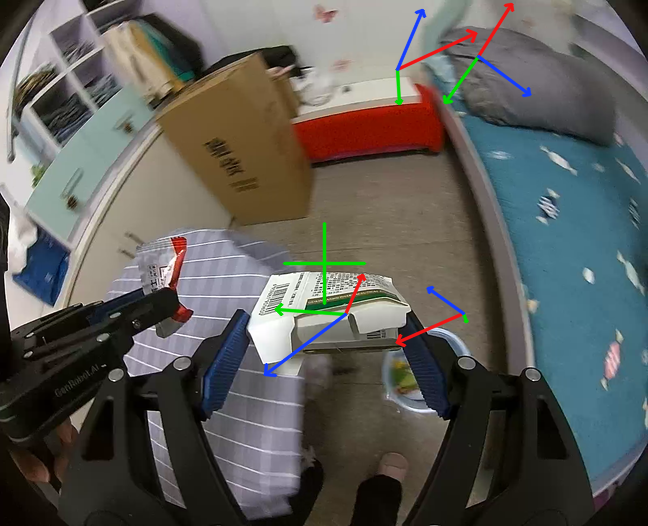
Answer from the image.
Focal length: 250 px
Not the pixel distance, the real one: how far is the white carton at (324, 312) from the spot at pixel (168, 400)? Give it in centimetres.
6.9

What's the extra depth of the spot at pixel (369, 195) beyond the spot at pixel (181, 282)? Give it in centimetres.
89.8

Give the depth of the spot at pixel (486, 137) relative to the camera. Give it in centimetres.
71.5

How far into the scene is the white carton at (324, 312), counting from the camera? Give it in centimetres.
10.1

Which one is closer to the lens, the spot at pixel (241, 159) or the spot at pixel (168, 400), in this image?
spot at pixel (168, 400)

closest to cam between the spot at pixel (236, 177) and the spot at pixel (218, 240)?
spot at pixel (218, 240)

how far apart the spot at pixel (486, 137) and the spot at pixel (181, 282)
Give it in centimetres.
102.0

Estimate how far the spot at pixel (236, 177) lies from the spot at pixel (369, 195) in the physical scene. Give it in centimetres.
68.3

